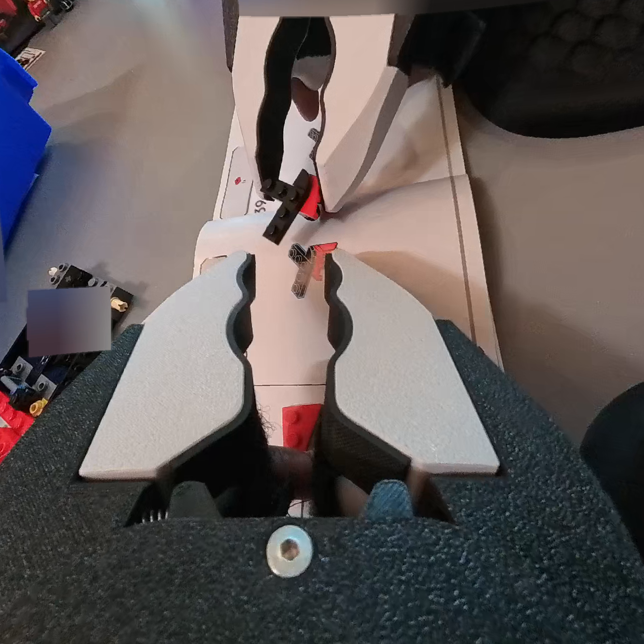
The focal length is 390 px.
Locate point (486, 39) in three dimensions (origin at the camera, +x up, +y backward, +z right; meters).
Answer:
(0.131, -0.172, 0.075)

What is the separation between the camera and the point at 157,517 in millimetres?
67

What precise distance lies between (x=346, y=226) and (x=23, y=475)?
143 millimetres

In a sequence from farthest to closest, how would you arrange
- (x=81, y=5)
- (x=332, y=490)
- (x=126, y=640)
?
(x=81, y=5) → (x=332, y=490) → (x=126, y=640)

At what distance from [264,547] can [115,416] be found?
0.038 meters

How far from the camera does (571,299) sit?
14.1 cm

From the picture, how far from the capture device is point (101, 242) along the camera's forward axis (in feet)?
0.750

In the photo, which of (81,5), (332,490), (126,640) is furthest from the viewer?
(81,5)

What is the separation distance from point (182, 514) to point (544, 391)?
0.390 ft

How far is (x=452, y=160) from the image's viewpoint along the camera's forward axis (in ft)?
0.563

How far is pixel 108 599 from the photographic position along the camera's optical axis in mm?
48

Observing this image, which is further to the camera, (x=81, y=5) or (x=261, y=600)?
(x=81, y=5)

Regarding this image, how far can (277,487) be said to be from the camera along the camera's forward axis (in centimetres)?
11.9

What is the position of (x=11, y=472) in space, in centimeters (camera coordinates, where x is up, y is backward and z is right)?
(-2.4, -6.2, -5.1)

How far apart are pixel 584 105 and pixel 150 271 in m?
0.212

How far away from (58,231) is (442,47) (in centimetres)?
25.4

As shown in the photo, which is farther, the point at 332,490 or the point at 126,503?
the point at 332,490

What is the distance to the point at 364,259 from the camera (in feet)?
0.539

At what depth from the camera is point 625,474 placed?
112 mm

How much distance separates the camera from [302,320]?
165 millimetres

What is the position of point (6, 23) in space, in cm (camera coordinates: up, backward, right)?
(33.9, -37.8, -35.8)
